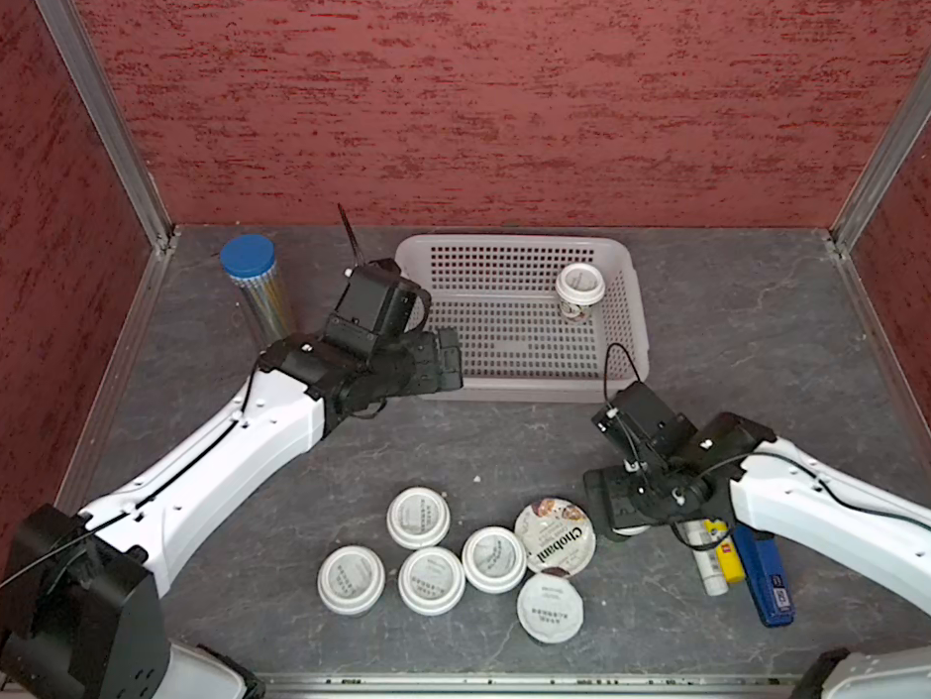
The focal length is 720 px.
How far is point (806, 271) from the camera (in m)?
1.20
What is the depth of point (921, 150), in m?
1.08
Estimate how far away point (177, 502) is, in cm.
46.7
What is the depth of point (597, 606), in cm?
84.7
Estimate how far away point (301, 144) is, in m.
1.13
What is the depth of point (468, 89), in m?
1.05
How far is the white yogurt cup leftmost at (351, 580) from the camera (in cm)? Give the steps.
Edge pixels: (319, 564), (383, 596)
True span ≈ 8.1 cm
Span in pixels = √((383 - 319)² + (596 - 564)²) = 72 px
Depth = focal length · true span / span in pixels = 720 · 8.1 / 72 = 81.0 cm
